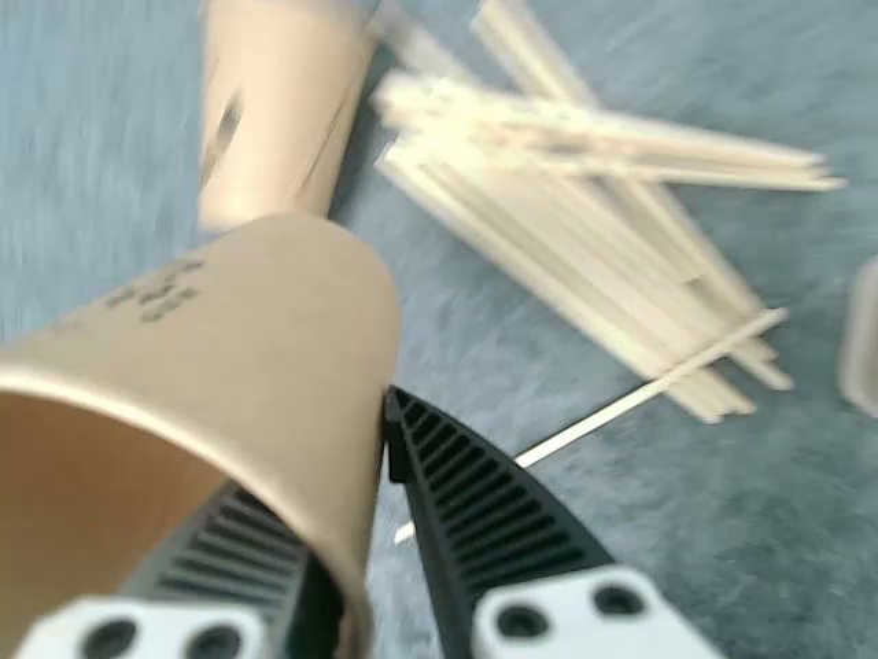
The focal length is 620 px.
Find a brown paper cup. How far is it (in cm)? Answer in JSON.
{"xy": [284, 61], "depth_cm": 25.3}
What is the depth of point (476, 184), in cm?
29.1
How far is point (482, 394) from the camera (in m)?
0.293
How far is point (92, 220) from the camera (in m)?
0.315
